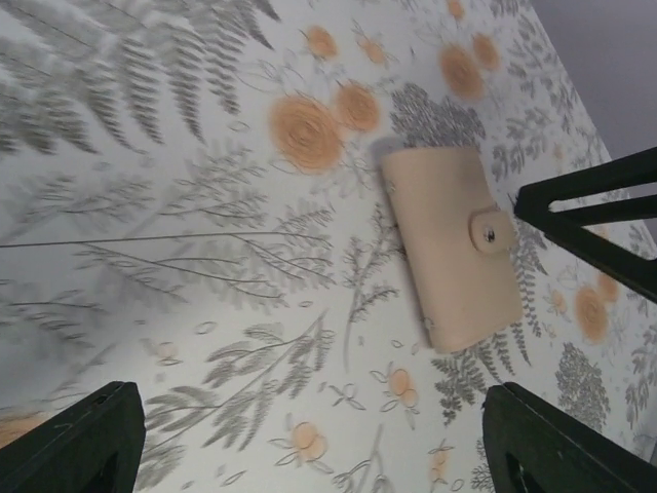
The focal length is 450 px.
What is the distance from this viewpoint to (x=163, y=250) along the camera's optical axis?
16.7cm

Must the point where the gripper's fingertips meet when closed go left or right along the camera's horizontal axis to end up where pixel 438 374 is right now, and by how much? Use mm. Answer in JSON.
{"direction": "right", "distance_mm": 60}

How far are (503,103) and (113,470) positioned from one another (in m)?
0.330

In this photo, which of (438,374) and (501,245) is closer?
(438,374)

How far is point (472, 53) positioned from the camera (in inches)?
12.54

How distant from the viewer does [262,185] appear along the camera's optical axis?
198mm

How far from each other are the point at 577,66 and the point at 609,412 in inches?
12.66

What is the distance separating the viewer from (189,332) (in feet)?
0.545

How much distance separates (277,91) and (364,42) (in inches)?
3.00

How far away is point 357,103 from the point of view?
243 millimetres

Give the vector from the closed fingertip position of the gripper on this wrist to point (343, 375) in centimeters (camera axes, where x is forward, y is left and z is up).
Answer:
(10.5, -0.9, -2.4)

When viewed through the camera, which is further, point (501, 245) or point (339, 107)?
point (501, 245)

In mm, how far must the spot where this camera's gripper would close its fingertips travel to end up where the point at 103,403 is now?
42

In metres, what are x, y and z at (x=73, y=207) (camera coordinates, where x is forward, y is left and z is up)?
(0.152, 0.090, 0.014)

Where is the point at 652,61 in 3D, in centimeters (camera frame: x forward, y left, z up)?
(42.1, -29.9, 17.1)

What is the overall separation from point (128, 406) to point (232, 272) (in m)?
0.097

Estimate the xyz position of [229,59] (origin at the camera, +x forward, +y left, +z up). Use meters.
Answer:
(0.203, 0.046, 0.087)

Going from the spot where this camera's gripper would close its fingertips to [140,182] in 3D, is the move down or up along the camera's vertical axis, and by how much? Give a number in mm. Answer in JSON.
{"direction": "up", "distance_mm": 59}

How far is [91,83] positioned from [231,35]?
71mm

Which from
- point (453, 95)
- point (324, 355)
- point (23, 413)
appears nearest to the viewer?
point (23, 413)

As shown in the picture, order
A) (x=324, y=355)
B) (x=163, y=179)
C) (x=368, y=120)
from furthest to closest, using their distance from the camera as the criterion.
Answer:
(x=368, y=120) → (x=324, y=355) → (x=163, y=179)

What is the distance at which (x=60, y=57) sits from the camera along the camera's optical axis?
0.526 feet

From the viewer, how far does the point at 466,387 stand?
24.2 centimetres

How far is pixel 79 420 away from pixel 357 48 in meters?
0.236

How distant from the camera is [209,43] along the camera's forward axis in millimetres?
199

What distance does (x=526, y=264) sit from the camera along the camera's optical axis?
297mm

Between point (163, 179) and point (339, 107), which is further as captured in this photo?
point (339, 107)
